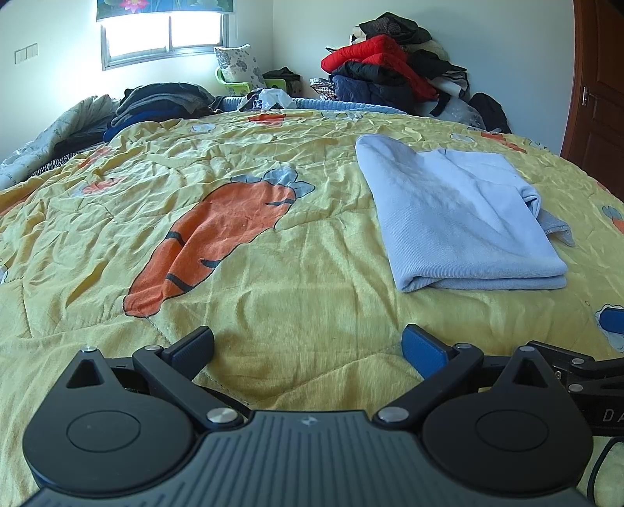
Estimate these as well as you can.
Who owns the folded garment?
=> I can't tell from the photo who owns it.
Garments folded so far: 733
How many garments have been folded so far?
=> So far, 733 garments have been folded.
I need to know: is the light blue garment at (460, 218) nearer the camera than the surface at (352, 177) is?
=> yes
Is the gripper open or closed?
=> It is open.
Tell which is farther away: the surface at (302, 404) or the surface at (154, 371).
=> the surface at (302, 404)
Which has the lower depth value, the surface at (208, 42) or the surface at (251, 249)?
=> the surface at (251, 249)
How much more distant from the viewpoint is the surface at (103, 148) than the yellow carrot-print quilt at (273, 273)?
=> approx. 0.281m
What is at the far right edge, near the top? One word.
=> Door
